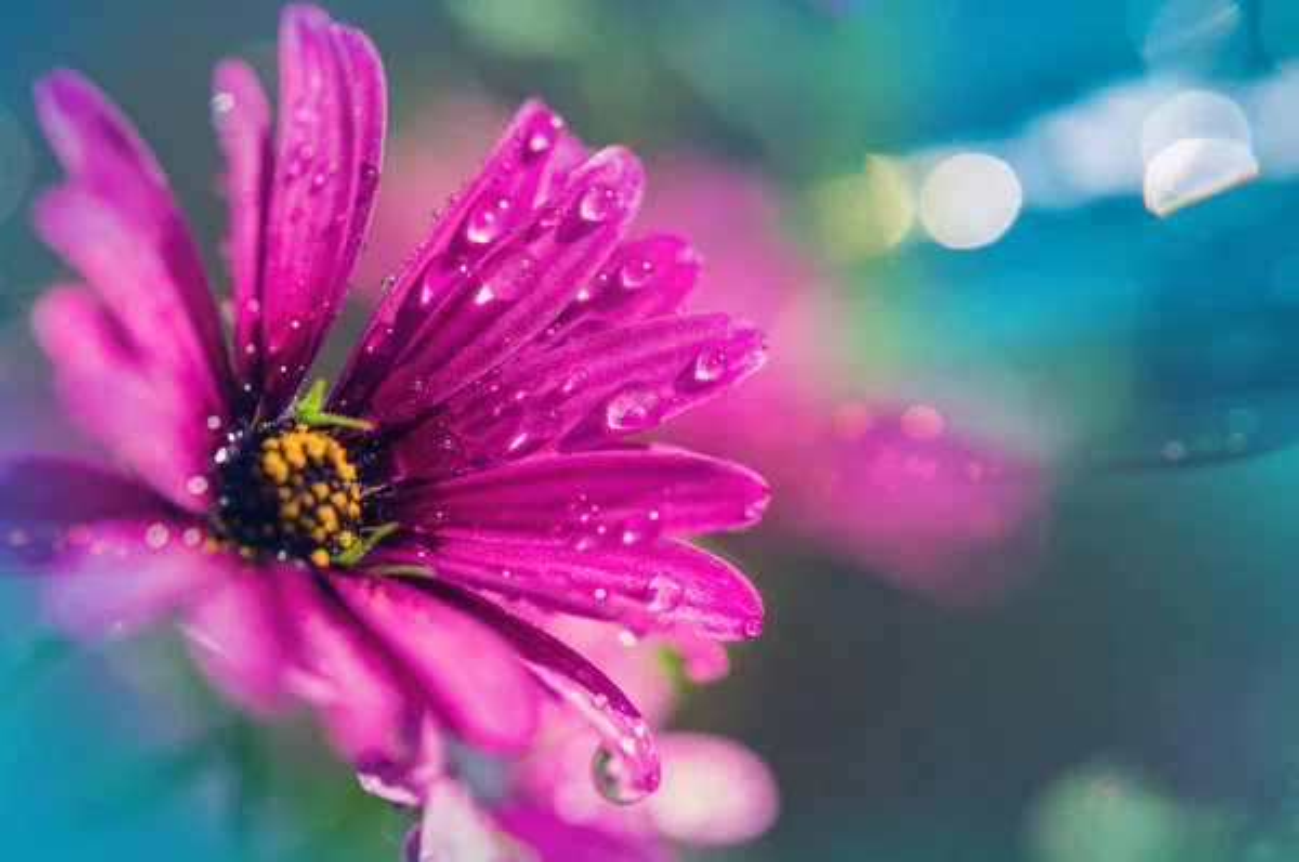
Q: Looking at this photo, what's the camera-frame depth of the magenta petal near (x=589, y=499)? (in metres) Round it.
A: 0.12 metres
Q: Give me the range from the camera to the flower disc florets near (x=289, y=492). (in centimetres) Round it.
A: 11 centimetres
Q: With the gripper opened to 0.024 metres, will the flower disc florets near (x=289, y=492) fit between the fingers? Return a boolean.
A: true
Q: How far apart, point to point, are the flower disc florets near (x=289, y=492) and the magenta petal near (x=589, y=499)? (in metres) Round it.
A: 0.02 metres
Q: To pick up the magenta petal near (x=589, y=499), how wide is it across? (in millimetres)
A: 6 millimetres
